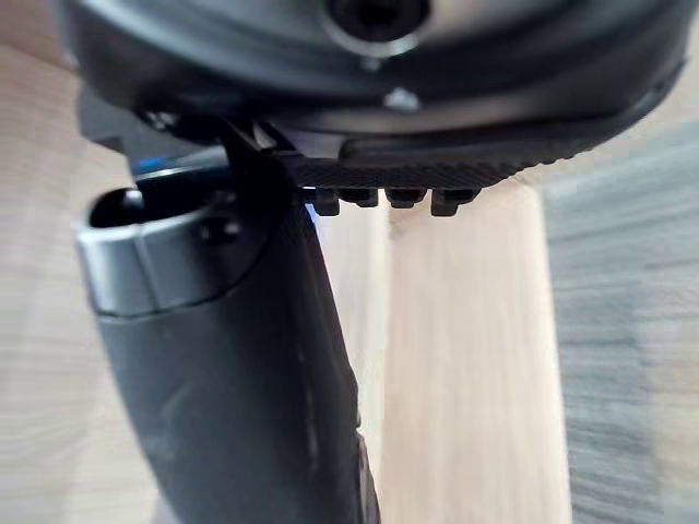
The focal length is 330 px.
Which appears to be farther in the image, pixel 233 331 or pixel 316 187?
pixel 316 187

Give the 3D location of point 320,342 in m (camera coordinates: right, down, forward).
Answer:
(-0.008, 0.016, 0.069)

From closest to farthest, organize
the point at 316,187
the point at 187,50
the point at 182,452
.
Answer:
1. the point at 187,50
2. the point at 182,452
3. the point at 316,187

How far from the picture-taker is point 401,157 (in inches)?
2.46

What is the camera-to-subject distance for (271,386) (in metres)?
0.06

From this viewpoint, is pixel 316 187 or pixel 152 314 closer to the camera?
pixel 152 314

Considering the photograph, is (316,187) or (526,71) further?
(316,187)

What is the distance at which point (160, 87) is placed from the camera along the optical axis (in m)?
0.05

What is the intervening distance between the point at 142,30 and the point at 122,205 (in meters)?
0.03

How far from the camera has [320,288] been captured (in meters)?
0.07

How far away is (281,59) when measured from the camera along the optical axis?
42mm

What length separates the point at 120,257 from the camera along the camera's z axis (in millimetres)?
49

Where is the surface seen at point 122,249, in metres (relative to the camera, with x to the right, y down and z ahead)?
(-0.035, -0.003, 0.049)

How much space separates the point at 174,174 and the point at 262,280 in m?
0.02

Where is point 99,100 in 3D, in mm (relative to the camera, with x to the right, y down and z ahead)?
(-43, -28, 54)

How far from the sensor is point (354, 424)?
0.09 meters

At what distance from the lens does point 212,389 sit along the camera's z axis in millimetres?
57

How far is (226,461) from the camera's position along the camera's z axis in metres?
0.06

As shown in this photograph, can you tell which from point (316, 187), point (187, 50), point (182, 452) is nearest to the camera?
point (187, 50)

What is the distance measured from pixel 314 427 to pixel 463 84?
68mm

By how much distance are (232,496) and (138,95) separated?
7.5cm

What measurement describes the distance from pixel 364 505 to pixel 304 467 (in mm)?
43

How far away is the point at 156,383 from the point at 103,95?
0.05 meters
